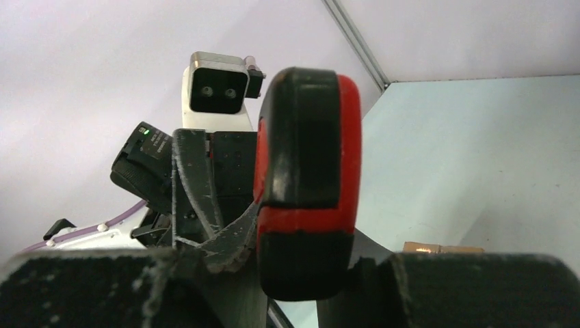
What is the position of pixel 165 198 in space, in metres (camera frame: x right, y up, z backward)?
(-0.125, -0.034, -0.289)

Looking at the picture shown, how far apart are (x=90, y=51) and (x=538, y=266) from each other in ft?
2.514

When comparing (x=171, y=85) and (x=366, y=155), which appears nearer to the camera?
(x=171, y=85)

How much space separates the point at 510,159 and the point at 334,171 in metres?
0.596

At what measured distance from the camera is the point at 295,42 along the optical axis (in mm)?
823

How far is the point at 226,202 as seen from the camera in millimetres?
220

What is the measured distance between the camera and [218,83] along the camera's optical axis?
0.224 metres

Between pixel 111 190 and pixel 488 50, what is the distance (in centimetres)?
90.3

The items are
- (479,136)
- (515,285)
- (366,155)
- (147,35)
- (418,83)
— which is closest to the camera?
(515,285)

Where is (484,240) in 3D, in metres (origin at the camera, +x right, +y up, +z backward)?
(0.305, -0.122, -0.464)

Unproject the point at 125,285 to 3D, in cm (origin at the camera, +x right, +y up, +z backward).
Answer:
(-1.8, -1.3, -3.2)

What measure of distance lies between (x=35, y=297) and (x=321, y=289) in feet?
0.174

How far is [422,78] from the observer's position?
0.847m

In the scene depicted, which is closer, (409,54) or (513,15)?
(513,15)

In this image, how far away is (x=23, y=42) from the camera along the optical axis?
55.3cm

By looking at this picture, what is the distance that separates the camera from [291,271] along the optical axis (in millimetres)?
66

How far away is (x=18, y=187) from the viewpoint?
1.949 ft

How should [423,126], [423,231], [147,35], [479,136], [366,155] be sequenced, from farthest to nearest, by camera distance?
[366,155] → [423,126] → [147,35] → [479,136] → [423,231]

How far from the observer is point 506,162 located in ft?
1.719

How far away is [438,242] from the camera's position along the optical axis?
1.675 feet

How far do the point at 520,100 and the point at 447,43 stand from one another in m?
0.213

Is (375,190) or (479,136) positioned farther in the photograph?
(375,190)

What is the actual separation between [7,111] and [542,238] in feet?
3.092
